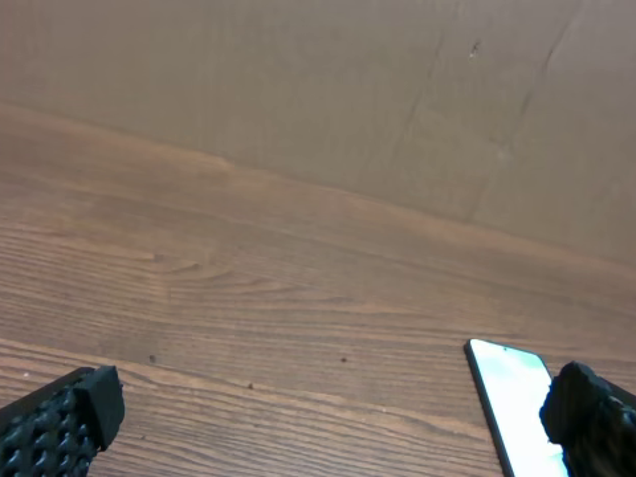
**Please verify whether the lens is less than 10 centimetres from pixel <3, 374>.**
nope

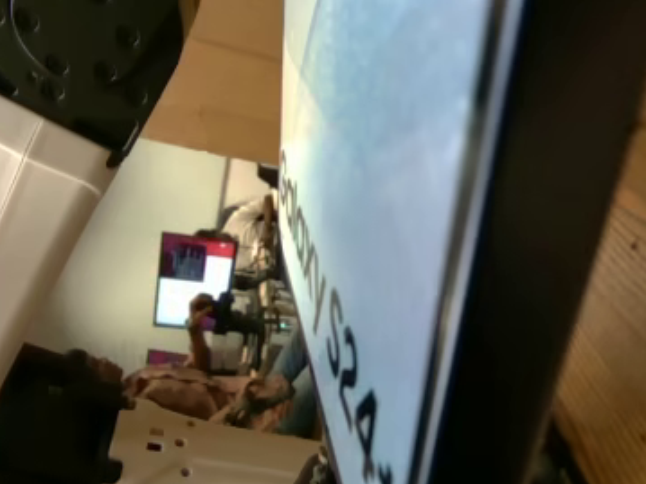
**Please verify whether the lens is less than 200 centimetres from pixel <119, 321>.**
nope

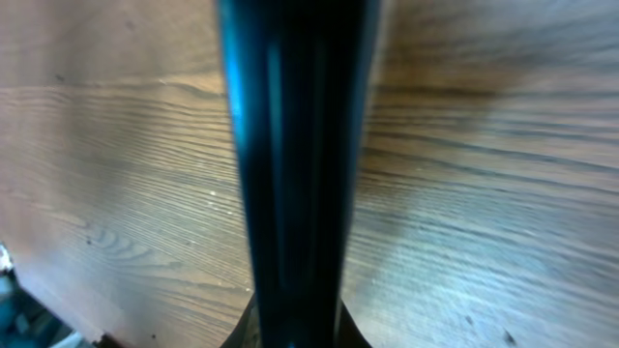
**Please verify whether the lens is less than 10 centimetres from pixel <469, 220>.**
nope

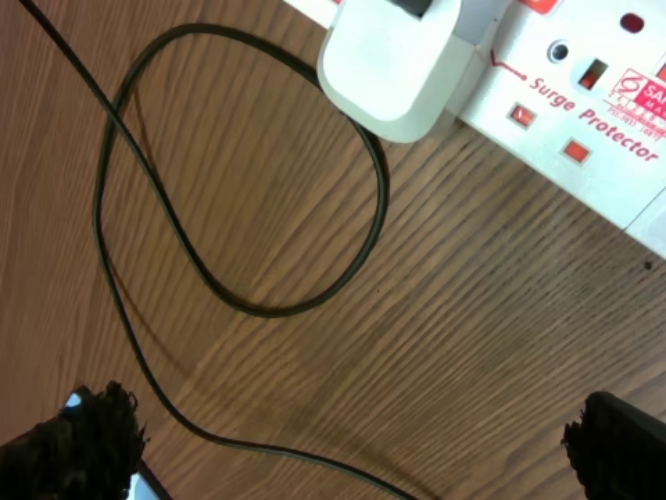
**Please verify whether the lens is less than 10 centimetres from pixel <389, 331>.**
nope

